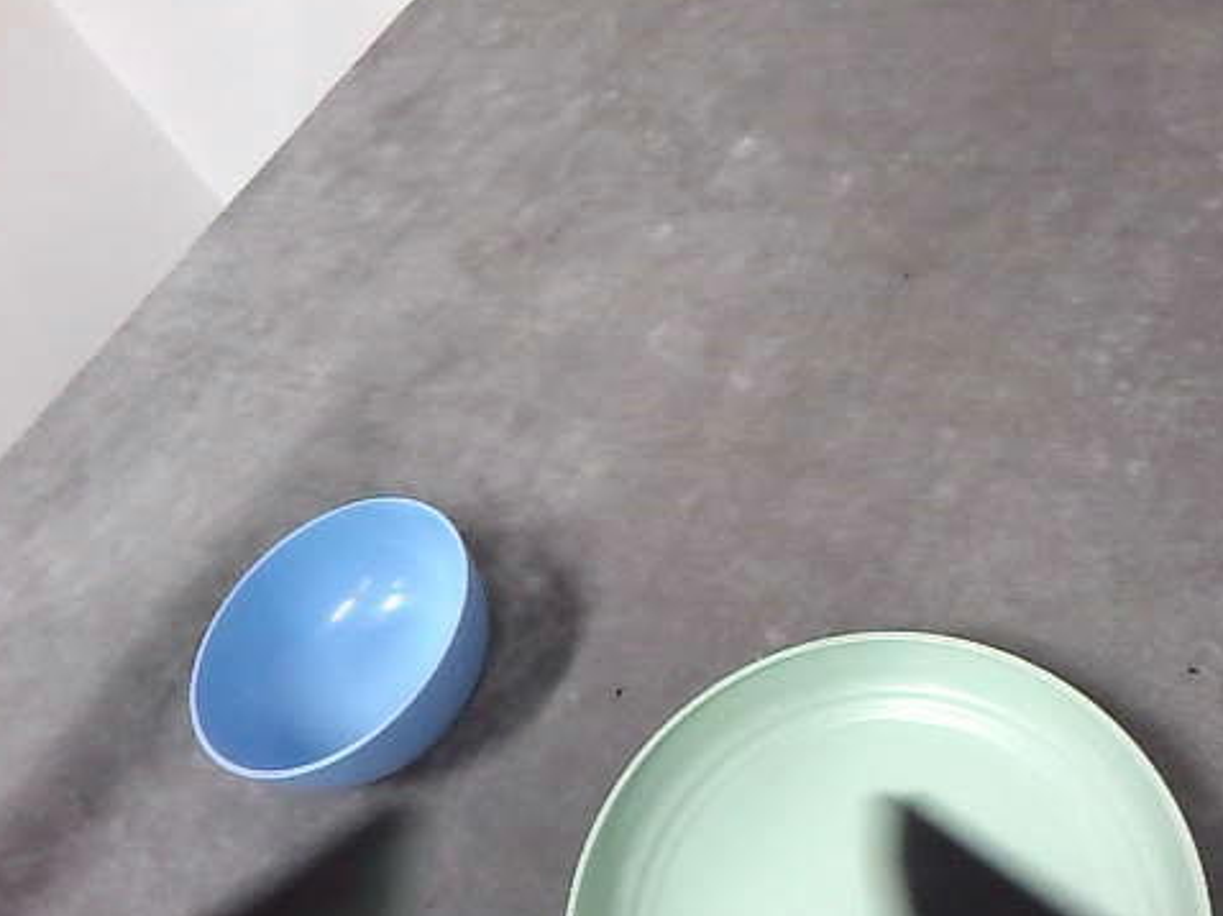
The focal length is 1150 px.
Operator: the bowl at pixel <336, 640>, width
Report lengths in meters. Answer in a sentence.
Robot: Measured across, the bowl at pixel <336, 640> comes to 0.130 meters.
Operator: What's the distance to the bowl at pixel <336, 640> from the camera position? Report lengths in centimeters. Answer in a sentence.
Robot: In camera coordinates, the bowl at pixel <336, 640> has a depth of 52.7 centimeters.
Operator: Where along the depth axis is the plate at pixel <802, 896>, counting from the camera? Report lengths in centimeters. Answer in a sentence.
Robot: The distance between the lens and the plate at pixel <802, 896> is 38.3 centimeters.
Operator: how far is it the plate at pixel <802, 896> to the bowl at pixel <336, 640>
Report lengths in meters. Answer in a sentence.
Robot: The bowl at pixel <336, 640> lies at a distance from the plate at pixel <802, 896> of about 0.252 meters.
